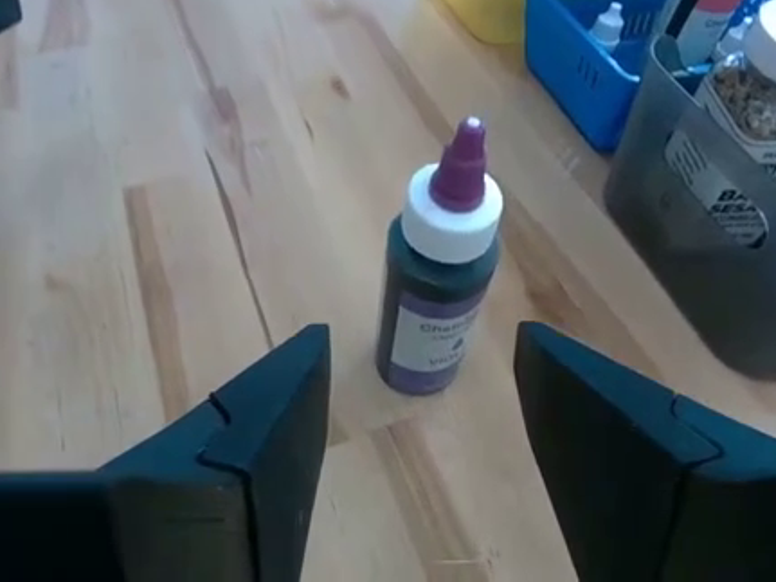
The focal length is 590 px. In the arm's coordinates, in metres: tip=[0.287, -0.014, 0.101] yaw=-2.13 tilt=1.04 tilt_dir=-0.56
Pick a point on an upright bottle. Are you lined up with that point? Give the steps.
Upright bottle: pixel (442, 267)
Going straight down, the gripper lands at: (408, 523)
Offset right in the image ≈ 0.007 m
Offset up in the image ≈ 0.049 m
Image right, in the arm's axes = (cos(yaw), sin(yaw)) = (cos(-2.13), sin(-2.13)) = (-0.531, -0.848)
Image up, in the arm's axes = (-sin(yaw), cos(yaw)) = (0.848, -0.531)
Move = offset right * image right + offset up * image up = 0.007 * (-0.531, -0.848) + 0.049 * (0.848, -0.531) = (0.038, -0.032) m
New position = tip + move = (0.287, -0.014) + (0.038, -0.032) = (0.325, -0.046) m
Length of the move = sqrt(0.038^2 + (-0.032)^2) = 0.050 m
Lined up (within 0.02 m)? 0.050 >= 0.02, so no
